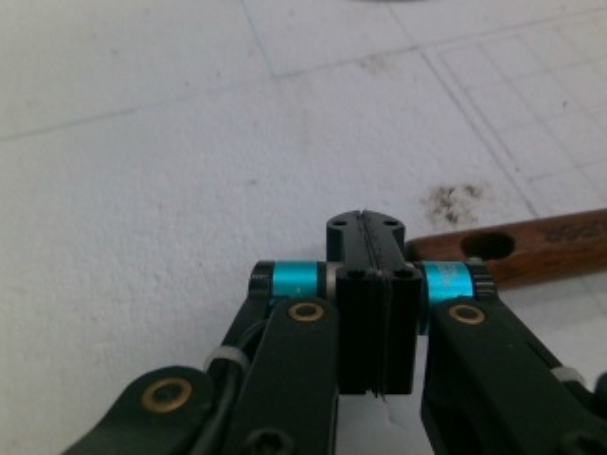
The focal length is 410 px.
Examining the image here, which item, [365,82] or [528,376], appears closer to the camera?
[528,376]

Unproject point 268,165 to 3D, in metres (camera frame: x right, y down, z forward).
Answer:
(-0.012, -0.022, 0.147)

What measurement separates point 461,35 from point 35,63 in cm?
18.7

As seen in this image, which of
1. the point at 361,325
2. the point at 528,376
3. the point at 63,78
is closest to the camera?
the point at 528,376

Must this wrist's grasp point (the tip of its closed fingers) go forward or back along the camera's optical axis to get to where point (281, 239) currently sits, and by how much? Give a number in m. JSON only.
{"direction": "forward", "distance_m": 0.018}

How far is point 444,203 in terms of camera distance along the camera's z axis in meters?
0.135

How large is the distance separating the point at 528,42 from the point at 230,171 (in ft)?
0.470

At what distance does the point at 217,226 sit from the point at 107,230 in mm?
36

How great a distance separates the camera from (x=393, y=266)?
7.9 cm

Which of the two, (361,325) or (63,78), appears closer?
(361,325)

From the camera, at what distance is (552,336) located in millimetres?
111

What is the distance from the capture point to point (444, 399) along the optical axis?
0.225ft

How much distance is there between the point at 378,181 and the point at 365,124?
0.027m

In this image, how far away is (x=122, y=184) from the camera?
0.477ft

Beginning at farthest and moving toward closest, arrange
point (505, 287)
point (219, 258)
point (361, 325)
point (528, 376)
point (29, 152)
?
point (29, 152)
point (219, 258)
point (505, 287)
point (361, 325)
point (528, 376)

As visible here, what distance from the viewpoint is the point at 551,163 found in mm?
142

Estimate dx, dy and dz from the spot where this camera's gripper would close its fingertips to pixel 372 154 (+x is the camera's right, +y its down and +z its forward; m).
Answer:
(0.010, -0.034, 0.034)

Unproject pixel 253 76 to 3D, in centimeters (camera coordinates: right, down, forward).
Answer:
(-2.1, -6.2, 17.1)

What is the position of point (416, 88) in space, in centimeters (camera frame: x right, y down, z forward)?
(4.6, -5.6, 16.4)

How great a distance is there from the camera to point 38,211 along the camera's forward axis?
141 millimetres

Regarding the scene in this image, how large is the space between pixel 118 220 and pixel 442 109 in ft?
0.409

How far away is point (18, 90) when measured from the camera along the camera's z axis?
173 millimetres

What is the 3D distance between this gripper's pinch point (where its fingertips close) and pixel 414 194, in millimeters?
39

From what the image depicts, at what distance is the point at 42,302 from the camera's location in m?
0.124

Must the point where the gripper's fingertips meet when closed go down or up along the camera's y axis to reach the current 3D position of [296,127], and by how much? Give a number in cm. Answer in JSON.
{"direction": "up", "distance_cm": 4.5}

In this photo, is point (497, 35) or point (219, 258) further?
point (497, 35)

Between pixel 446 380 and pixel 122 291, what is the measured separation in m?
0.097
